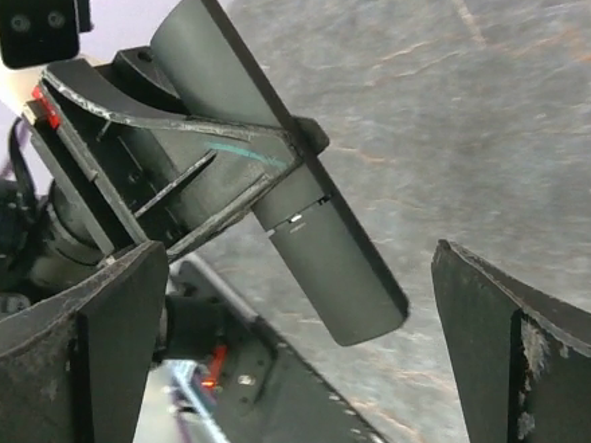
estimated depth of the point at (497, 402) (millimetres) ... 105
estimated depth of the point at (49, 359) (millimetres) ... 84
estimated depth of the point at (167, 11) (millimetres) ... 683
